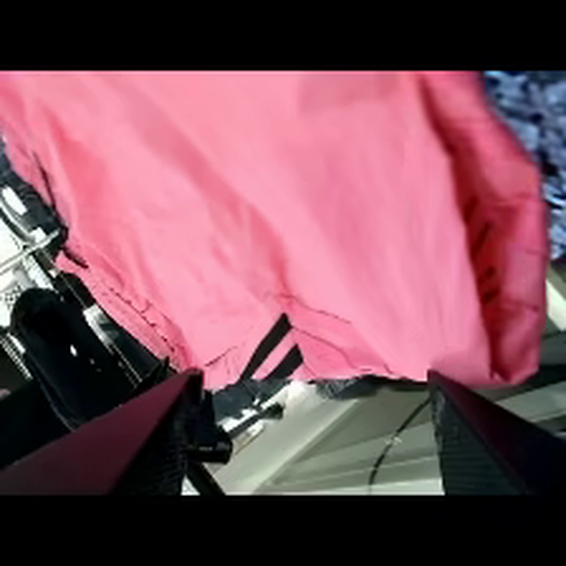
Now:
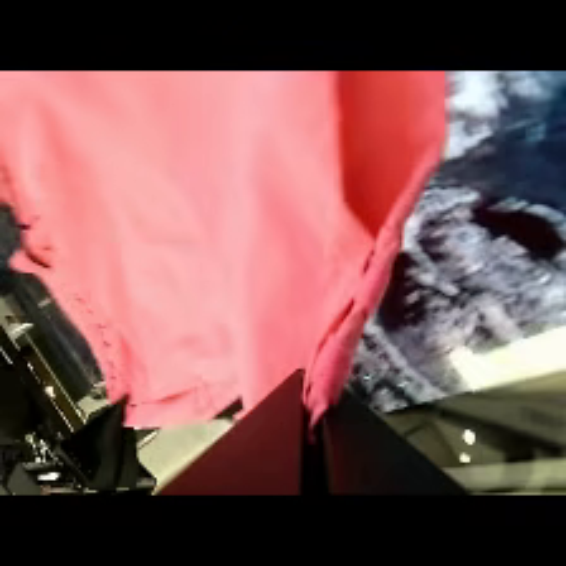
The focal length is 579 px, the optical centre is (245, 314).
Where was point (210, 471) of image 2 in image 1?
on the gripper
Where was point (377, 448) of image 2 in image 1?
on the gripper
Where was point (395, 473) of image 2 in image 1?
on the gripper
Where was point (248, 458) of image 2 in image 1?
on the gripper
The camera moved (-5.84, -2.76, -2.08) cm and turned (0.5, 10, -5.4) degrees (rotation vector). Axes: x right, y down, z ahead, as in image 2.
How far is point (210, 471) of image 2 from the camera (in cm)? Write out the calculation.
Match in image 1: it moves with the camera, so can't triangulate
Depth by eye ≈ 10.7 cm
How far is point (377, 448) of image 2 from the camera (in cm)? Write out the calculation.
Match in image 1: it moves with the camera, so can't triangulate
Depth by eye ≈ 11.6 cm
